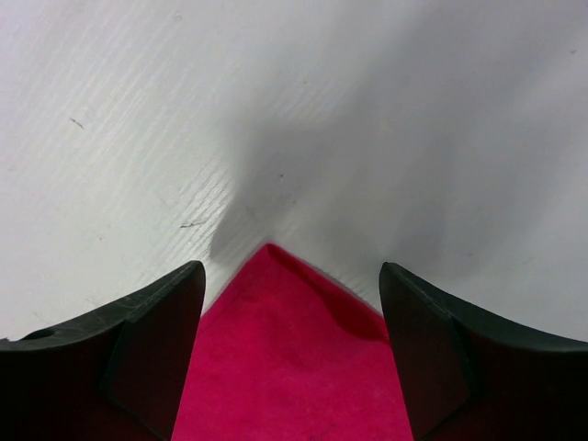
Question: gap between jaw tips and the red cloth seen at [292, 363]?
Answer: 2.1 in

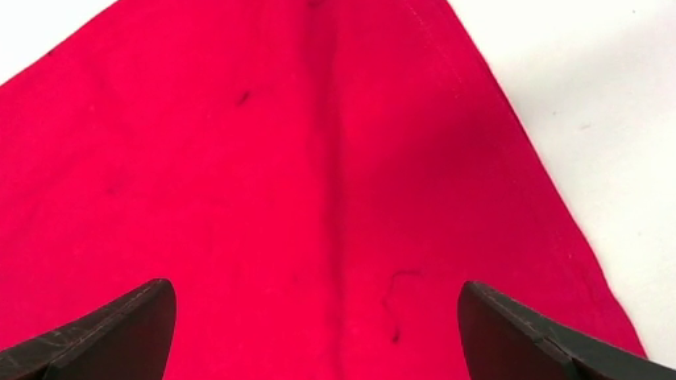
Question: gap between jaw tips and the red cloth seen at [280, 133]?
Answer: 8.1 in

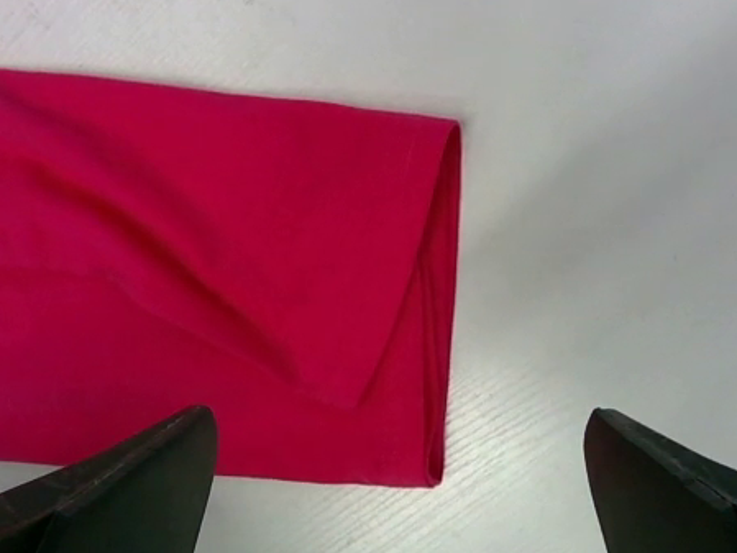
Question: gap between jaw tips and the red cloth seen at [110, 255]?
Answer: 8.7 in

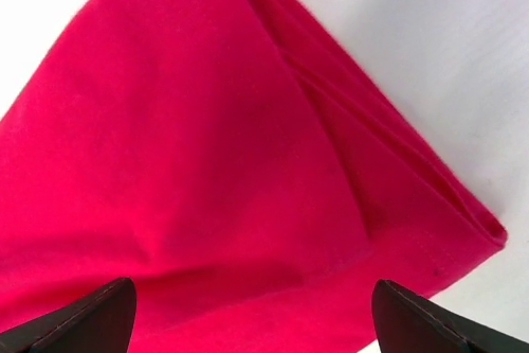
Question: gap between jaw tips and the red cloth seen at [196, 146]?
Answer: 2.2 in

